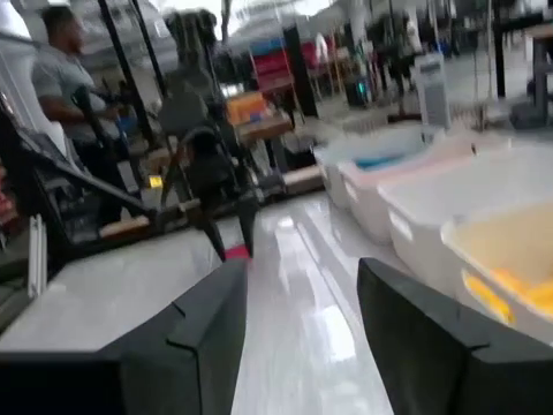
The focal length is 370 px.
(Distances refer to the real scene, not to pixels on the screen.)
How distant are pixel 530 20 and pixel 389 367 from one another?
13.655 ft

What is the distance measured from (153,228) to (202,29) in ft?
1.266

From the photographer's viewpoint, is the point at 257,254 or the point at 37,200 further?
the point at 37,200

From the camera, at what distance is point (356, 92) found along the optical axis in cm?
419.3

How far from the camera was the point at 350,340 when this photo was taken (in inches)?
12.87

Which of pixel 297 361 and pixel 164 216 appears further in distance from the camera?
pixel 164 216

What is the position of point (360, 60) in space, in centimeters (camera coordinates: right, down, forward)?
(91.1, -160.9, 409.3)

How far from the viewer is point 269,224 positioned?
0.644m

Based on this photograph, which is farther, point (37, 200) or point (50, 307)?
point (37, 200)

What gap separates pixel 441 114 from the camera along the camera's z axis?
7.807 ft

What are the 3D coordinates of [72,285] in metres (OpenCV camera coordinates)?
(-0.347, 0.132, 0.618)

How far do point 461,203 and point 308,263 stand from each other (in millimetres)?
200

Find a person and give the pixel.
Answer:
[61,85]

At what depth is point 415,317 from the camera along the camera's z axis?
0.077 metres

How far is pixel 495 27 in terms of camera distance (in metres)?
3.461

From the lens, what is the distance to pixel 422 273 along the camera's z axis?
37.9 centimetres

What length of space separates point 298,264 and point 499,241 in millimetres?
232

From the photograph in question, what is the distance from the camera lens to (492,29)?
11.629 ft
